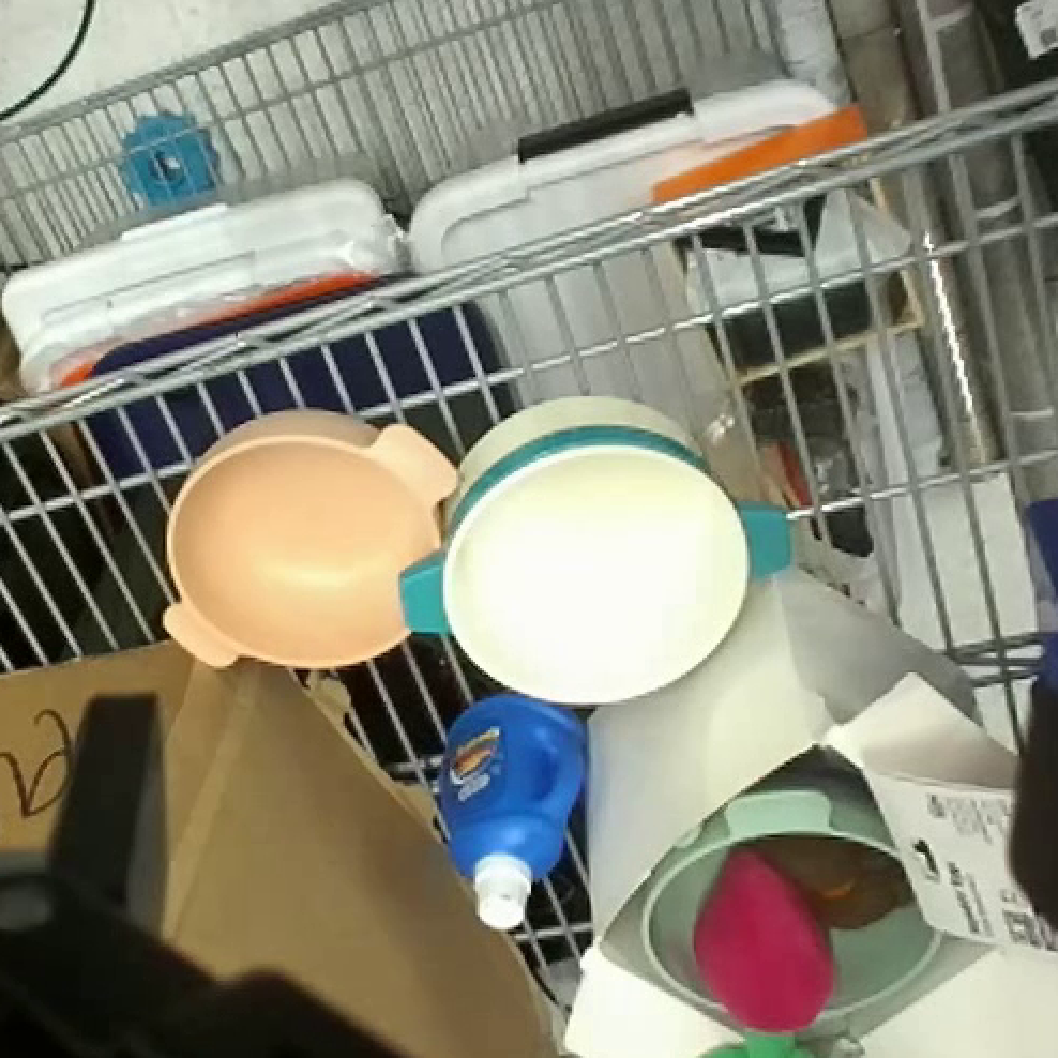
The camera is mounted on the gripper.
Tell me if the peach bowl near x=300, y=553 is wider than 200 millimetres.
no
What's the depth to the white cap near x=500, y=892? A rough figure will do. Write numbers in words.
six hundred eighty-seven millimetres
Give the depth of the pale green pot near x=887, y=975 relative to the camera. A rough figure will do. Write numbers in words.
six hundred fifty-three millimetres
